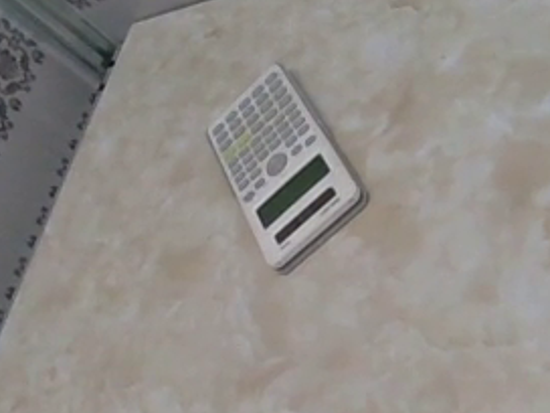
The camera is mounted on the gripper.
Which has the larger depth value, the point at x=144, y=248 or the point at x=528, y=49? point at x=144, y=248
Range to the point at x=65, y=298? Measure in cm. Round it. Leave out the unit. 69
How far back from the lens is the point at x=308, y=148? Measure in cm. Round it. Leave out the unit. 55
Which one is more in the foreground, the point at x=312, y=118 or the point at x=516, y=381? point at x=516, y=381
